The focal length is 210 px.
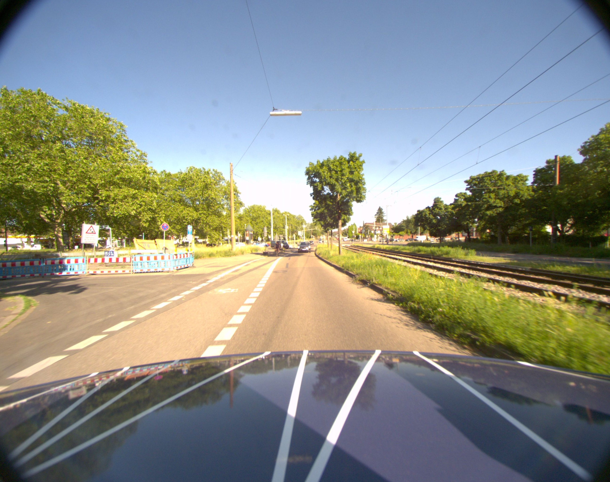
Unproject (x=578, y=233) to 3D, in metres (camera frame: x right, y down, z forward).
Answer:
(46.21, -1.70, 36.39)

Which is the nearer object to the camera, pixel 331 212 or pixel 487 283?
pixel 487 283

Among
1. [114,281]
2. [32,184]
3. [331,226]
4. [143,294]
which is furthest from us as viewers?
[331,226]

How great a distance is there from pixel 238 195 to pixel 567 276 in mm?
47266

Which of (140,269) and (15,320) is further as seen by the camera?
(140,269)

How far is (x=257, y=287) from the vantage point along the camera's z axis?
26.3 feet

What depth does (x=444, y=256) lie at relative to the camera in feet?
57.5

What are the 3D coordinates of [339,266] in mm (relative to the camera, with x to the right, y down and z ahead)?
(1847, 1293, 11991)

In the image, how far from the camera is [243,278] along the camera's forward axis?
33.2ft

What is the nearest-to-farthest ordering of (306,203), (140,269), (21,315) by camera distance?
1. (21,315)
2. (140,269)
3. (306,203)

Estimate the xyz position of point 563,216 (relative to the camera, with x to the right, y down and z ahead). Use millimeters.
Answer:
(26558, -2778, 22157)

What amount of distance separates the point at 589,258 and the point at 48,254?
45.2m

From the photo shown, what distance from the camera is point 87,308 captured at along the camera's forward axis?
6.05 m

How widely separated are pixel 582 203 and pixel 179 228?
53.8 m

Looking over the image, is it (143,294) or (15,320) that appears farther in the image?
(143,294)

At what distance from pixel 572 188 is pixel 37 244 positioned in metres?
139

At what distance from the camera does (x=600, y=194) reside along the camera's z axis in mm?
20437

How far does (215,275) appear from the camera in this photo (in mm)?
11139

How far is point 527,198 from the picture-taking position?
98.2 ft

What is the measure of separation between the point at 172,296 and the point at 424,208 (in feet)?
201

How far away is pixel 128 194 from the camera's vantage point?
67.9 ft

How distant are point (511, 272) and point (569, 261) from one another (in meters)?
11.7

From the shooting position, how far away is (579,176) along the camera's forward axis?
19385 mm
